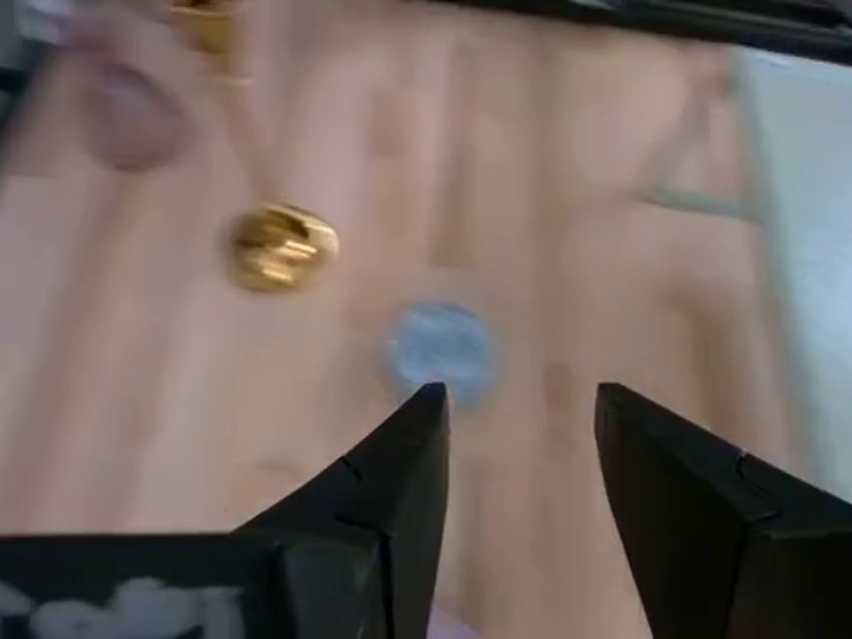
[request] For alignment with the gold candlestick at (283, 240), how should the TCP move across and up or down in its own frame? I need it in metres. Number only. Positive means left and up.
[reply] 0.144, -0.033
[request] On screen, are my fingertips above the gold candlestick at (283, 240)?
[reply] no
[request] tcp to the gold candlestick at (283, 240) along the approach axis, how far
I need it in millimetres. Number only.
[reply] 287
